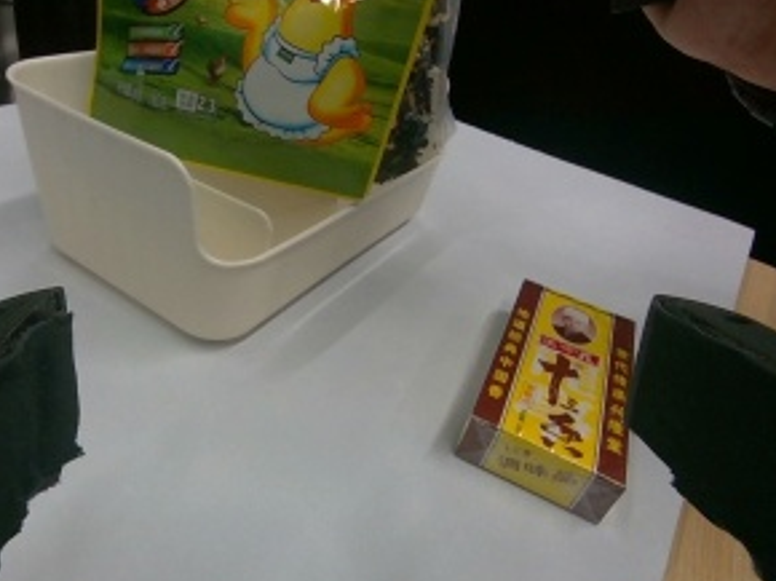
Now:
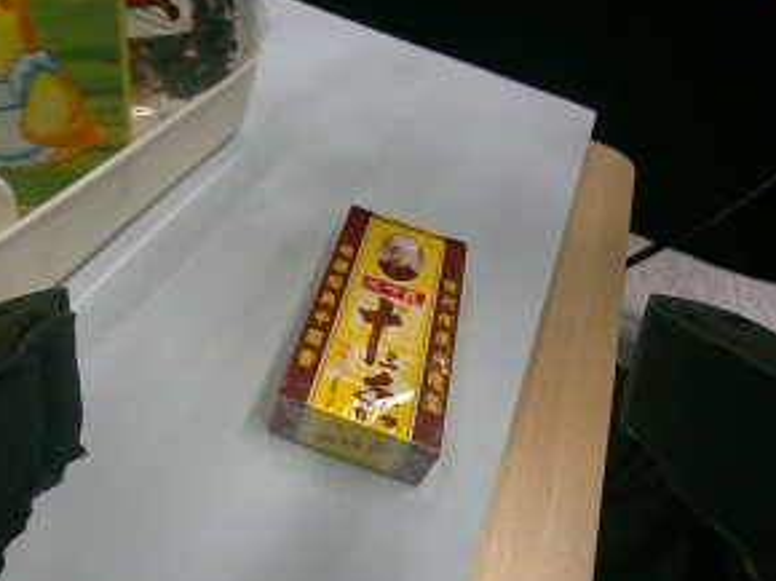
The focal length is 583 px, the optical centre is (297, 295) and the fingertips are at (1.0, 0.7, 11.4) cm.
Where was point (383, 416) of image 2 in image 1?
[569, 447]
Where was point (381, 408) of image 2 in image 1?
[566, 440]
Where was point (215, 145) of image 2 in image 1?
[398, 224]
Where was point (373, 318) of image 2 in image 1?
[552, 369]
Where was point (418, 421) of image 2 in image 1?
[602, 457]
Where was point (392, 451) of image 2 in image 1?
[576, 481]
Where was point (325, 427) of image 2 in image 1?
[512, 451]
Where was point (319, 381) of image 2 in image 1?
[508, 411]
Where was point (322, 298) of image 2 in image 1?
[505, 347]
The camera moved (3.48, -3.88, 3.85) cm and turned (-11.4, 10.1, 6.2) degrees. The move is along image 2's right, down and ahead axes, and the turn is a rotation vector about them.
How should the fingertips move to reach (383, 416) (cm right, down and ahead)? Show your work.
Match in image 1: (569, 447)
Lens distortion: small
Without the rotation = (569, 447) rotated by (11.4, -10.1, -6.2) degrees = (454, 300)
Shift in y = 300 - 416 = -116 px
Pixels from centre = 300 - 295 = 5 px
Depth = (focal length * move down - pixels from centre * move ahead) / shift = (583 * (-3.88) - 5 * 3.85) / (-116) = (-2262.04 - 19.25) / (-116) = -2281.29 / (-116) = 19.7 cm
Right of the camera = (x - centre x) * depth / focal length = (383 - 297) * 19.7 / 583 = 2.9 cm
Down from the camera = (y - centre y) * depth / focal length = (416 - 295) * 19.7 / 583 = 4.1 cm
From the fingertips = (right, down, depth) - fingertips = (2.9, 4.1, 19.7) - (1.0, 0.7, 11.4) = (1.9, 3.4, 8.3) cm
Between the fingers? no
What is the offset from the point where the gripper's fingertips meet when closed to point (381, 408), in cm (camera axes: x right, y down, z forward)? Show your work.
Match in image 1: (566, 440)
Lens distortion: small
Without the rotation = (566, 440) rotated by (11.4, -10.1, -6.2) degrees = (452, 294)
Shift in y = 294 - 408 = -114 px
Pixels from centre = 294 - 295 = -1 px
Depth = (focal length * move down - pixels from centre * move ahead) / shift = (583 * (-3.88) - (-1) * 3.85) / (-114) = (-2262.04 - (-3.85)) / (-114) = -2258.19 / (-114) = 19.8 cm
Right of the camera = (x - centre x) * depth / focal length = (381 - 297) * 19.8 / 583 = 2.9 cm
Down from the camera = (y - centre y) * depth / focal length = (408 - 295) * 19.8 / 583 = 3.8 cm
From the fingertips = (right, down, depth) - fingertips = (2.9, 3.8, 19.8) - (1.0, 0.7, 11.4) = (1.9, 3.1, 8.4) cm
Between the fingers? no
